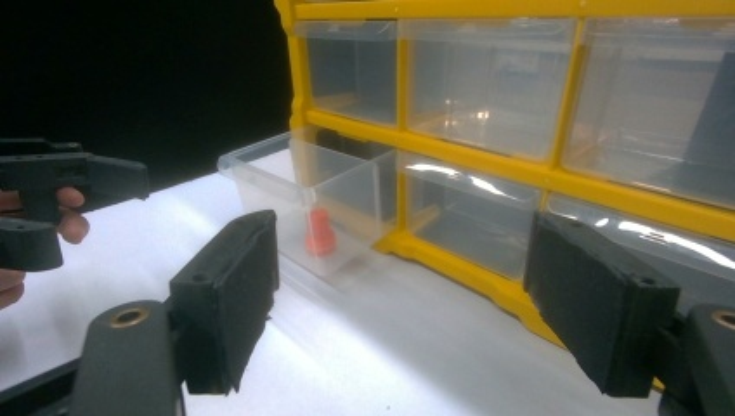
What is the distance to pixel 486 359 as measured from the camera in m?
0.255

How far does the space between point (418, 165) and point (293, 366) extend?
6.84 inches

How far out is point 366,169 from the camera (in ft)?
0.964

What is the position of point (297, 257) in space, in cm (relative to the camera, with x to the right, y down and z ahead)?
(-5.9, 4.2, 32.2)

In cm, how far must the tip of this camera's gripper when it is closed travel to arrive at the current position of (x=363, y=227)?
20.6

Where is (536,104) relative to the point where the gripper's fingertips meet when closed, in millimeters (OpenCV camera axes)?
(95, -70, 118)

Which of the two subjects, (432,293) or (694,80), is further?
(432,293)

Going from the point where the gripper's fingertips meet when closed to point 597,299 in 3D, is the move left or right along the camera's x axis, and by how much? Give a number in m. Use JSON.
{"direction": "right", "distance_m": 0.036}

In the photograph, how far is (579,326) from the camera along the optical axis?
78 millimetres

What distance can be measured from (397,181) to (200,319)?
0.888 feet

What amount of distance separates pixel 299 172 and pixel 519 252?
0.219m

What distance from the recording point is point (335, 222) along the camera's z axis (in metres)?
0.290

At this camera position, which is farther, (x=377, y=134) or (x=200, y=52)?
(x=200, y=52)

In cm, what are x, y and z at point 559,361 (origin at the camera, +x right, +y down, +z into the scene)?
(12.9, 10.3, 25.1)

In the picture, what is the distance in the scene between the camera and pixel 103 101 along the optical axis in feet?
1.491

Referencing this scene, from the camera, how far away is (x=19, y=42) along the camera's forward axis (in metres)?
0.396

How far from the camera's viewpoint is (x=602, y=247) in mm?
77

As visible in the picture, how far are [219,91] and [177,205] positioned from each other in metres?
0.180

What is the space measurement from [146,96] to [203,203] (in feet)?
0.519

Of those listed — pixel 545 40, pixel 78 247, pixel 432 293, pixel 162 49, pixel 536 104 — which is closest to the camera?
pixel 545 40

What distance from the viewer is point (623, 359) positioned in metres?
0.068

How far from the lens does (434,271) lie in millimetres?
338

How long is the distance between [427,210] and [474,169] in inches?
2.79

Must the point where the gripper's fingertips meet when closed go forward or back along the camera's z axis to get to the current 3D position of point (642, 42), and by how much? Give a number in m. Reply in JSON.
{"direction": "forward", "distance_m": 0.065}

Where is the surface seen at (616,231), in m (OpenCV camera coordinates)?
(0.141, 0.013, 0.211)

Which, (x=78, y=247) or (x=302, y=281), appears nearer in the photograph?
(x=302, y=281)

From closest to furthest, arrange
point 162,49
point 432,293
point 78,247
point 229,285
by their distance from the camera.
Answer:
point 229,285, point 432,293, point 78,247, point 162,49
